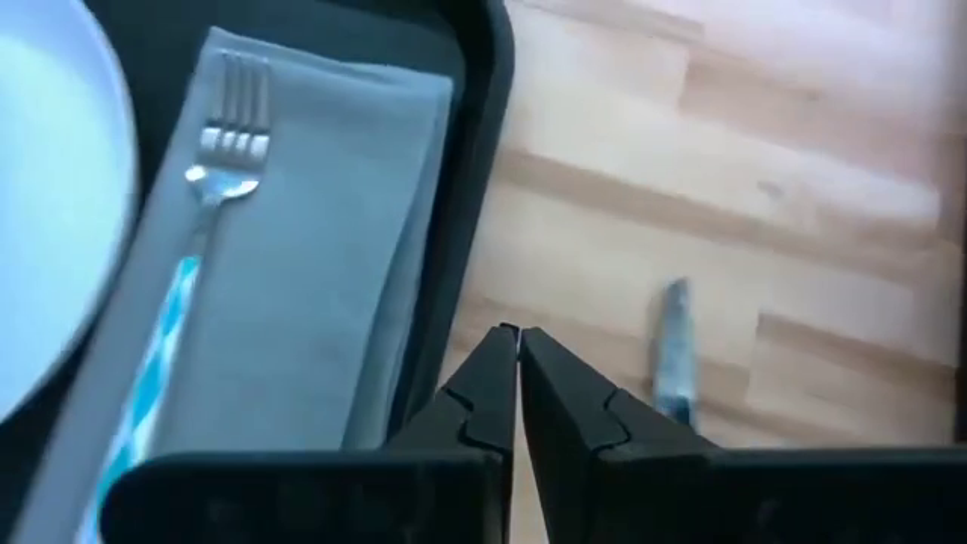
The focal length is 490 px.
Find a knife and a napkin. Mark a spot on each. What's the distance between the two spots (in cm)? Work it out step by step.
Knife: pixel (676, 355), depth ≈ 22.4 cm
Napkin: pixel (325, 227), depth ≈ 21.9 cm
Gap across the image ≈ 16.9 cm
Depth gap = 22.4 − 21.9 = 0.5 cm
Total distance = √(gap across the image² + depth gap²) = √(16.9² + 0.5²) = 16.9 cm
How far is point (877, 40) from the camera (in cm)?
26.6
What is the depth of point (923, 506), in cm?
3.5
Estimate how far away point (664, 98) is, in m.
0.251
